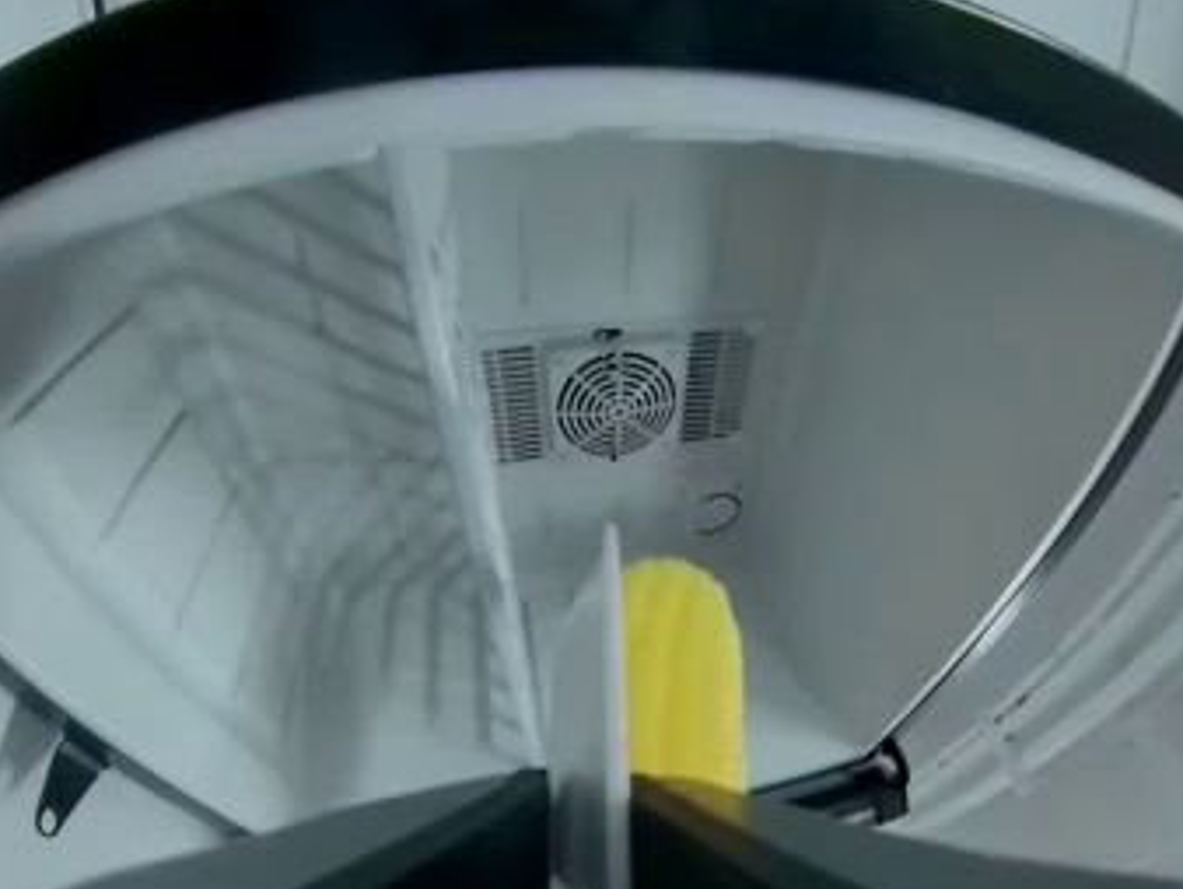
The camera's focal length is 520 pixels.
How broad is the round fan grille? No need to be exact. Say it as you would aloud.
=> seventy-seven millimetres
